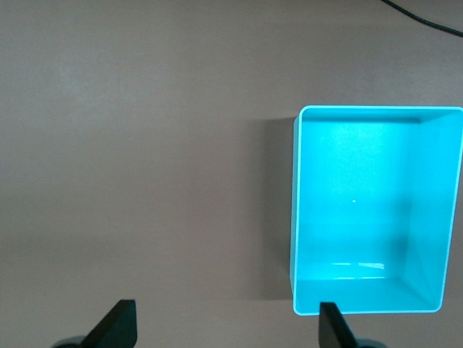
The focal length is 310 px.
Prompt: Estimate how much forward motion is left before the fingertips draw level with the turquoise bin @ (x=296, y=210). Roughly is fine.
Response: Roughly 0.30m.

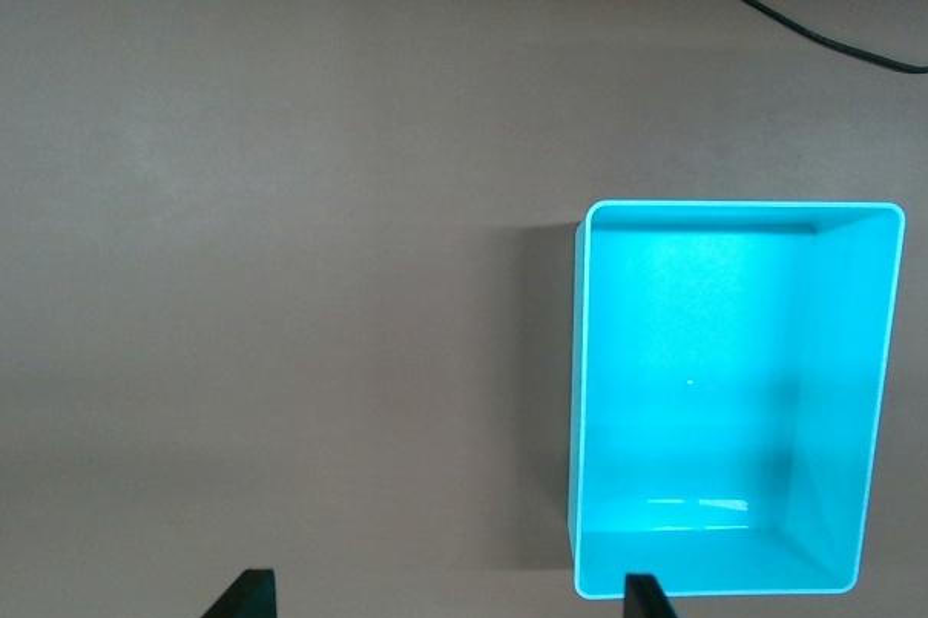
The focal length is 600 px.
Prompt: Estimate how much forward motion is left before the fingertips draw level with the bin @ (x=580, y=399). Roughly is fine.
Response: Roughly 0.30m.

